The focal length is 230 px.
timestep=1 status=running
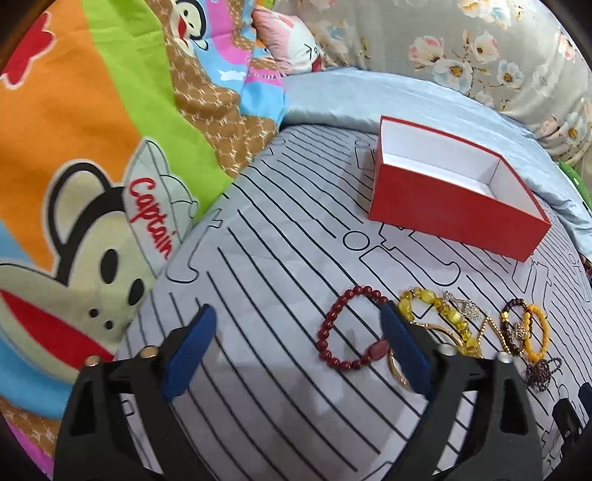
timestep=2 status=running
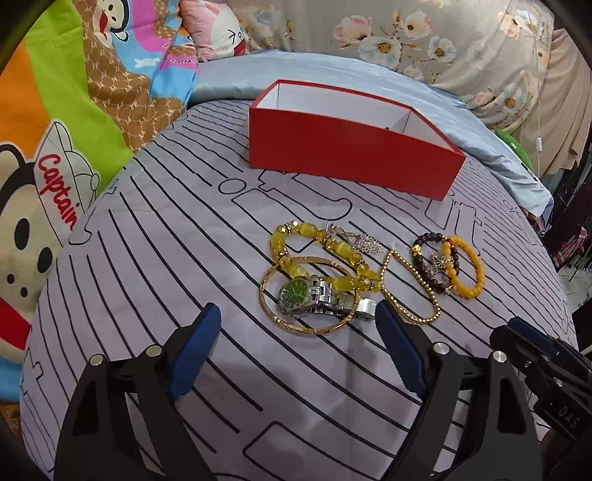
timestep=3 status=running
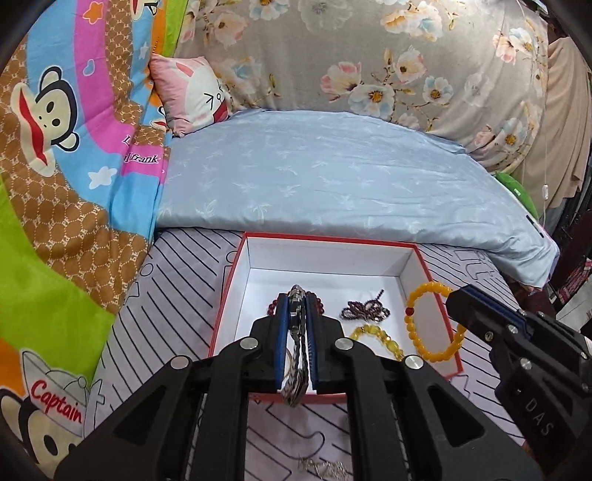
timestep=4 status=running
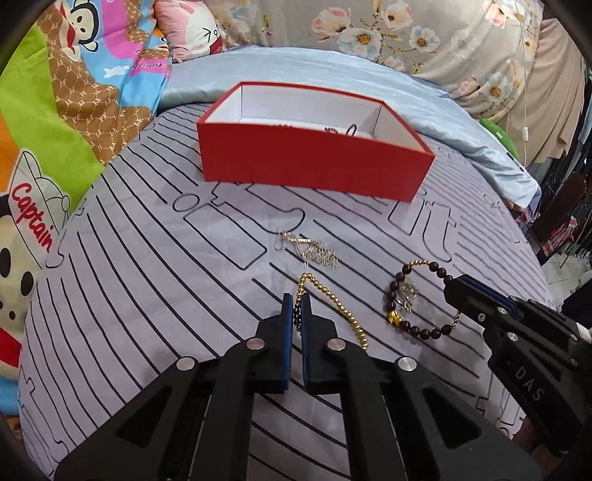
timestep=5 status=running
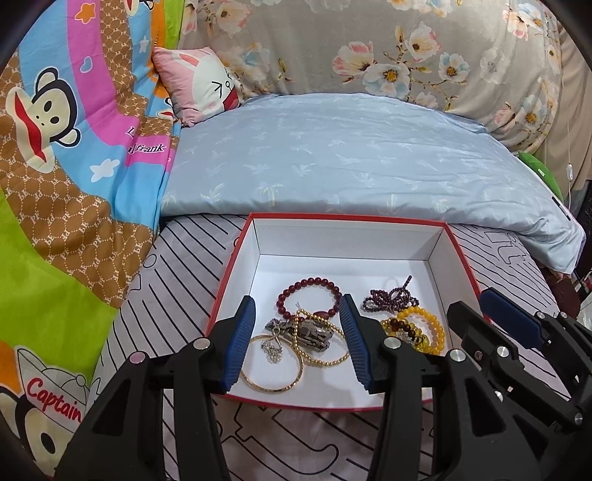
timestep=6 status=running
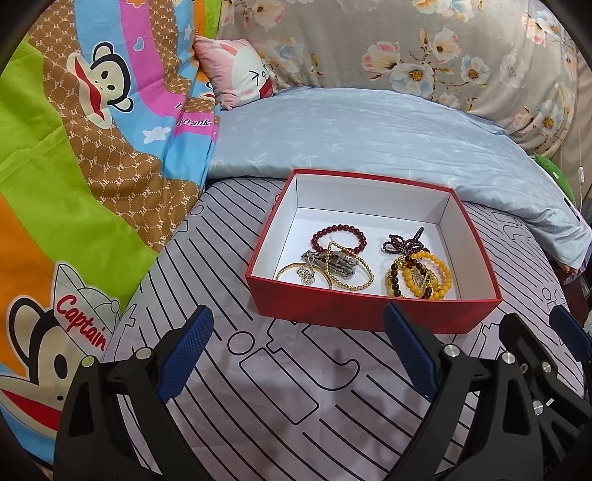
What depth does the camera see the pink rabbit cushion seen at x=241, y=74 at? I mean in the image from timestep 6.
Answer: That's 68.0 cm.
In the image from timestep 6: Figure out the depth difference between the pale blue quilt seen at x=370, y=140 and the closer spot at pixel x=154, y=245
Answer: Estimated 11.6 cm.
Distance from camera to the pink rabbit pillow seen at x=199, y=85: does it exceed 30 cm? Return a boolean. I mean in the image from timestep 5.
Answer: true
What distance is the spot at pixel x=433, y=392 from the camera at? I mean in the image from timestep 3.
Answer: The depth is 4.9 cm.
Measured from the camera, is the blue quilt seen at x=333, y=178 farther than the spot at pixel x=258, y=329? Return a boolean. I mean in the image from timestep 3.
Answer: true
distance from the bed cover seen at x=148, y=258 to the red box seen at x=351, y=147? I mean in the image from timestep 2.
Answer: I'd say 19.6 cm.
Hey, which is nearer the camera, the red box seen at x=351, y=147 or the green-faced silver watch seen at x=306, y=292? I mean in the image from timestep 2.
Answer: The green-faced silver watch is closer to the camera.
